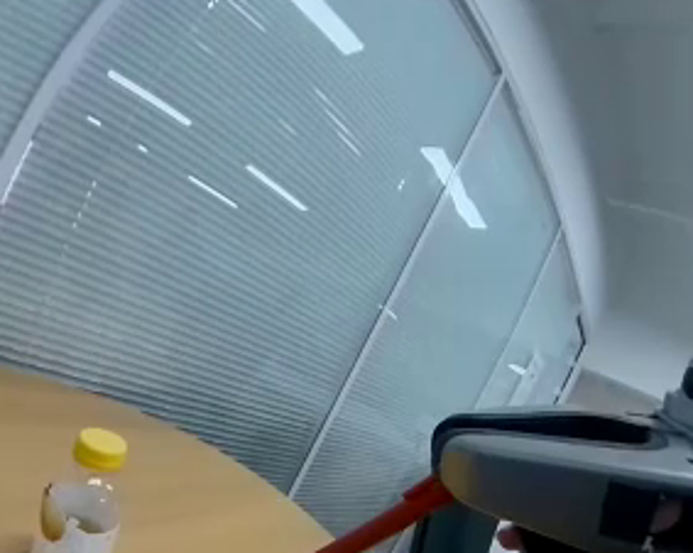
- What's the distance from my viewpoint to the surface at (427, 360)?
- 1.59 meters
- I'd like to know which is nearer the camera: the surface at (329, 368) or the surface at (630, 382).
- The surface at (329, 368)
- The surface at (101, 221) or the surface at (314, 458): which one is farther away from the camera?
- The surface at (314, 458)
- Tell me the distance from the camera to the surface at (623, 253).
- 3.60 meters
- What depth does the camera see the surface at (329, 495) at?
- 1.34 meters
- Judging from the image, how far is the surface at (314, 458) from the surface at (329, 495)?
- 0.26 meters
